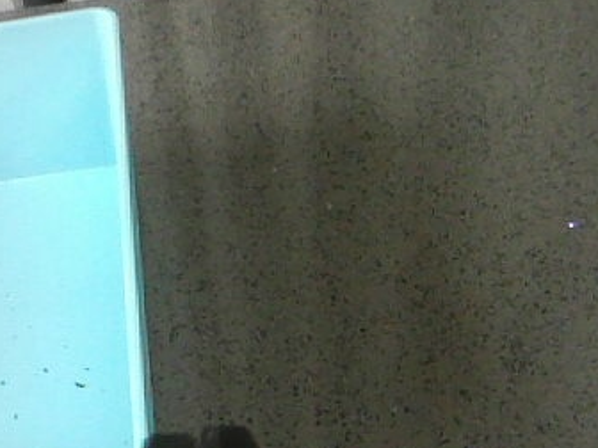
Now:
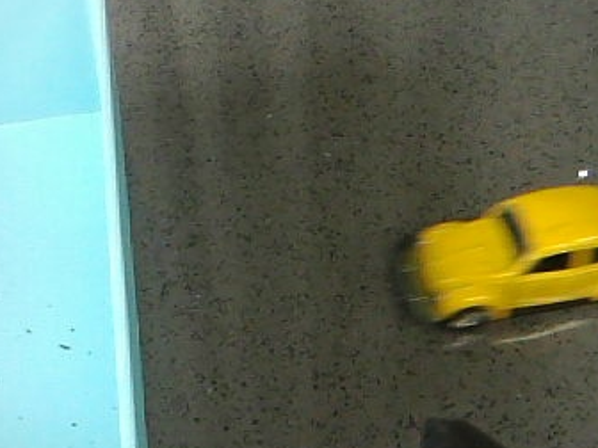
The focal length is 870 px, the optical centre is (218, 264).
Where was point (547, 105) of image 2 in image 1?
[536, 161]
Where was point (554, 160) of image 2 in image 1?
[543, 212]
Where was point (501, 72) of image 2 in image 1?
[492, 129]
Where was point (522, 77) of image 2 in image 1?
[512, 134]
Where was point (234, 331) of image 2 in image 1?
[240, 371]
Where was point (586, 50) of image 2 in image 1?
[573, 110]
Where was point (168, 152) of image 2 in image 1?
[178, 203]
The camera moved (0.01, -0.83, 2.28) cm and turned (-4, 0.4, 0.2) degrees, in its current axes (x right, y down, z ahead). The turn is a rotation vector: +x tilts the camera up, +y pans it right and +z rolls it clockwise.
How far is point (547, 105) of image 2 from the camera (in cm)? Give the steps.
Match in image 1: (536, 161)
Lens distortion: small
With the camera's turn undone = (536, 161) rotated by (4, -0.4, -0.2) degrees = (532, 98)
Parallax in x = 532 − 547 = -15 px
Pixels from centre = 532 − 218 = 314 px
Depth = (focal length × move right − pixels from centre × move ahead) ÷ parallax = (870 × 0.01 − 314 × 2.28) ÷ (-15) = (8.7 − 715.92) ÷ (-15) = -707.22 ÷ (-15) = 47.1 cm
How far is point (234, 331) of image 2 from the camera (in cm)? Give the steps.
Match in image 1: (240, 371)
Lens distortion: small
With the camera's turn undone = (240, 371) rotated by (4, -0.4, -0.2) degrees = (234, 310)
Parallax in y = 310 − 331 = -21 px
Pixels from centre = 310 − 264 = 46 px
Depth = (focal length × move down − pixels from centre × move ahead) ÷ parallax = (870 × (-0.83) − 46 × 2.28) ÷ (-21) = (-722.1 − 104.88) ÷ (-21) = -826.98 ÷ (-21) = 39.4 cm
